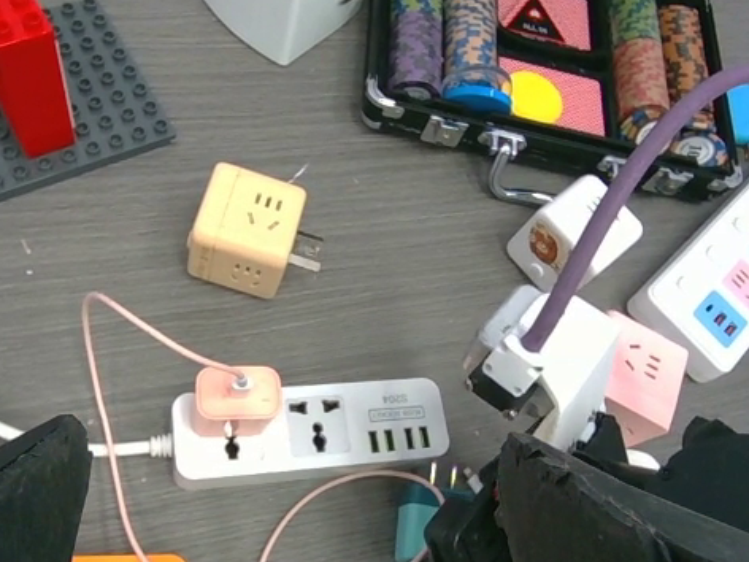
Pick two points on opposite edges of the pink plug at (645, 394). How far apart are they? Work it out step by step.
Physical span ≈ 7.0 cm
Endpoints: (644, 441), (648, 328)
Span in the image = √((648 − 644)² + (441 − 328)²) = 113 px
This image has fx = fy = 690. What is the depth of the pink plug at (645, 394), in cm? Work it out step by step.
Depth = focal length × physical span ÷ span in the image = 690 × 7.0 ÷ 113 = 42.7 cm
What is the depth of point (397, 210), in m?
0.49
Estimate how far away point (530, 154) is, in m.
0.51
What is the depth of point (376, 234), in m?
0.48
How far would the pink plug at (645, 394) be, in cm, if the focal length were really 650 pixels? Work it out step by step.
Depth = focal length × physical span ÷ span in the image = 650 × 7.0 ÷ 113 = 40.3 cm
